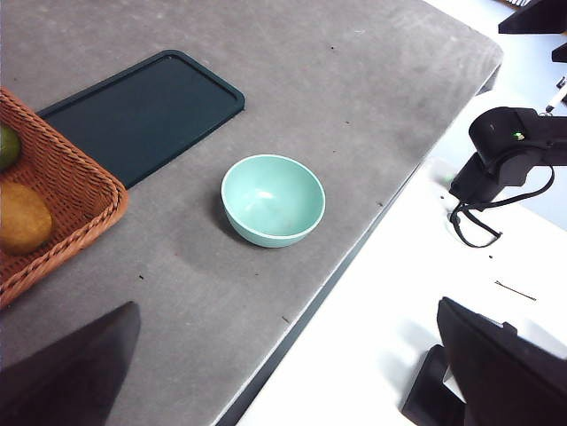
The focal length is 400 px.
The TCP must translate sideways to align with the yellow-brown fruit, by 24.9 centimetres to the left.
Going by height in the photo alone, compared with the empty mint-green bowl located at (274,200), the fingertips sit lower.
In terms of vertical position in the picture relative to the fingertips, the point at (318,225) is further up.
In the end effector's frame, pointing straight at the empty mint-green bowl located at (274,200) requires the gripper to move down.
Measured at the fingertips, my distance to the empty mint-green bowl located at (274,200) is 39.8 centimetres.
